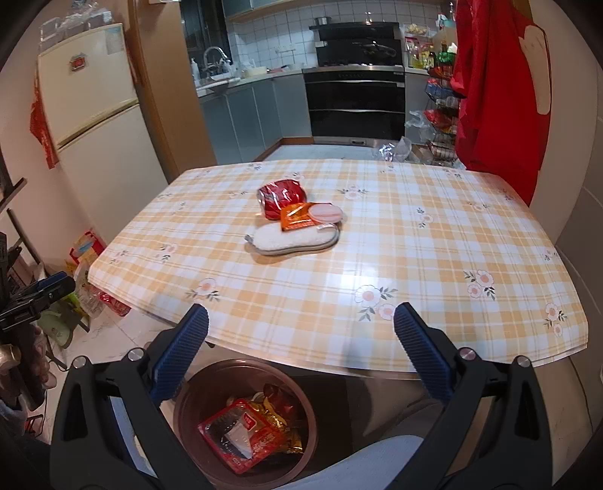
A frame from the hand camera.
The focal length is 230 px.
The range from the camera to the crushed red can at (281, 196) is 47.9 centimeters.
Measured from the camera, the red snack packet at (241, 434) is 34.5 centimeters away.
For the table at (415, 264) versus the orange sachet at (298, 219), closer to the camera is the table.
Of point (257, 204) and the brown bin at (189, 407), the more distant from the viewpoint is point (257, 204).
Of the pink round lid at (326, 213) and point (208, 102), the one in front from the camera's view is the pink round lid at (326, 213).
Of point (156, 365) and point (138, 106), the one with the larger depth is point (138, 106).
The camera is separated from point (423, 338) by 7.9 centimeters.
